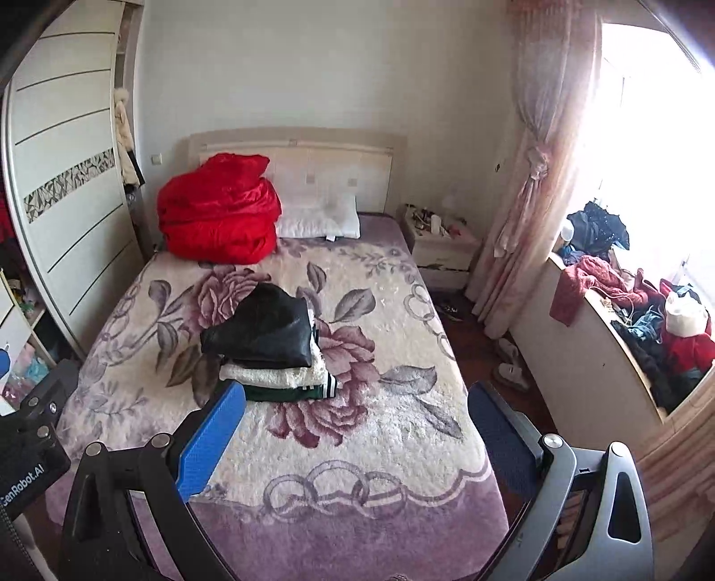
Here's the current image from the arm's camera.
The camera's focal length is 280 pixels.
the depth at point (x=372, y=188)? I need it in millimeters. 2038mm
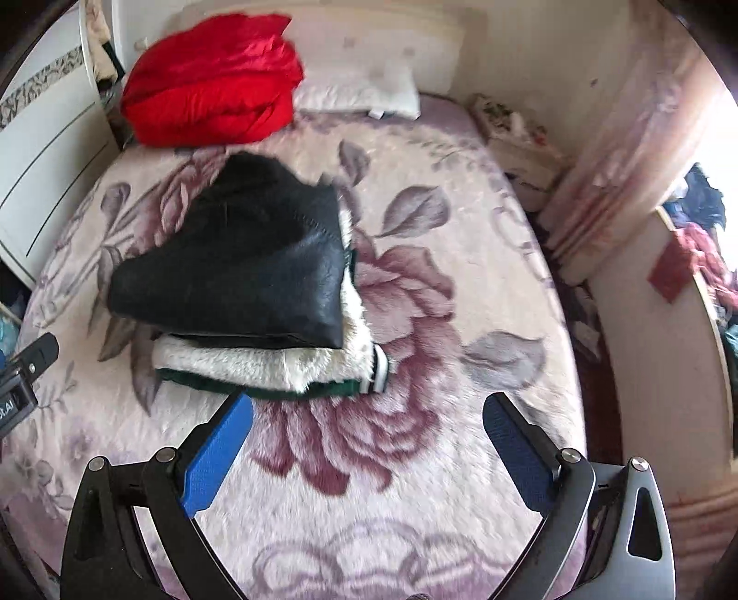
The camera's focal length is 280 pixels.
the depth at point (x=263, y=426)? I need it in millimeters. 443mm
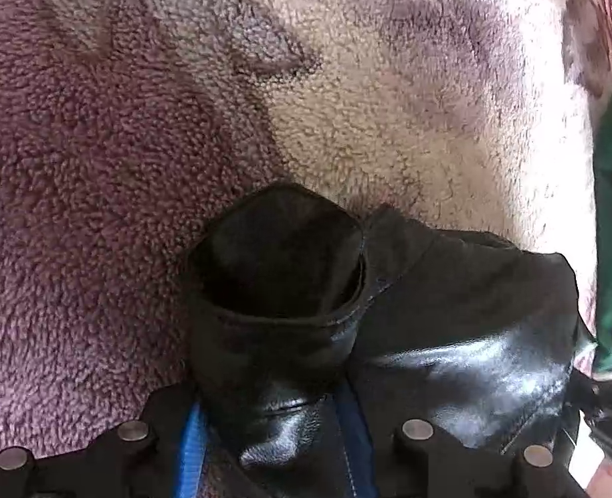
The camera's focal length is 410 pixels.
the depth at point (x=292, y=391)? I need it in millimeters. 95mm
